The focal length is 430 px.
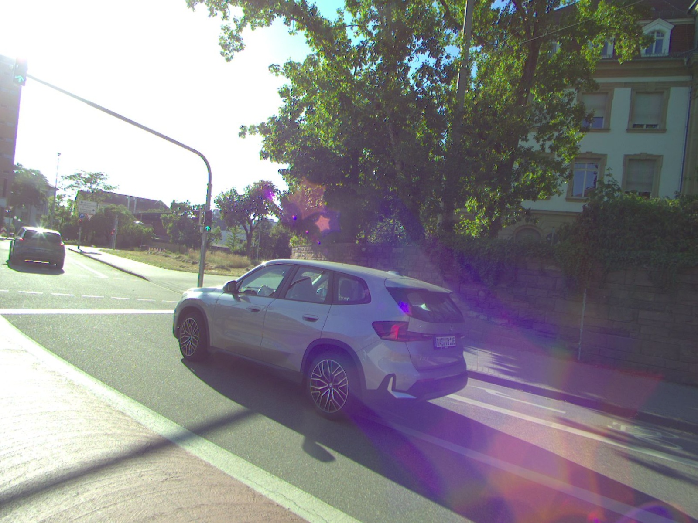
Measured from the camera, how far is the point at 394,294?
4.41 metres

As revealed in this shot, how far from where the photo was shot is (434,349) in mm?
4234

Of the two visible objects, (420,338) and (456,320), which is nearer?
(420,338)

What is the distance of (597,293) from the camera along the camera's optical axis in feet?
30.6

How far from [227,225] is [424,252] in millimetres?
47003

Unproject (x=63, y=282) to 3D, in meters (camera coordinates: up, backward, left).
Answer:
(-0.69, -14.43, 9.65)

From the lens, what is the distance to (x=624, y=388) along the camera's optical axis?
768 cm

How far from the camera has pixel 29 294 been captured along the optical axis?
35.2 feet

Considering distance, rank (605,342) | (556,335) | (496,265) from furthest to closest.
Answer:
1. (496,265)
2. (556,335)
3. (605,342)

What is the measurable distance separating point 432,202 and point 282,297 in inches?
306

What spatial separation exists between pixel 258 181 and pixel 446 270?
46.8 metres

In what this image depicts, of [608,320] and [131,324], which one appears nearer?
[131,324]

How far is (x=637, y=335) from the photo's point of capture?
29.4 ft

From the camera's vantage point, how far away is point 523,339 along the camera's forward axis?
1044 cm

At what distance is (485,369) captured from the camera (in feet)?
26.4

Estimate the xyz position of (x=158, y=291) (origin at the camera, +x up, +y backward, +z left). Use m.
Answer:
(-1.07, -15.91, 7.11)

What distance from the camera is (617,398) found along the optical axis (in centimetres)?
697

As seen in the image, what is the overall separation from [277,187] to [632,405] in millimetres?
53022

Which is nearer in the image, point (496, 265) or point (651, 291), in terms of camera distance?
point (651, 291)

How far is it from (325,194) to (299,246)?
5.83 metres

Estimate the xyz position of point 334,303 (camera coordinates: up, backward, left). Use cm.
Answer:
(-43, -457, 15)

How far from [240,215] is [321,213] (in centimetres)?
3977

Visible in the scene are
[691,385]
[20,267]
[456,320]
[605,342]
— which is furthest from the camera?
[20,267]
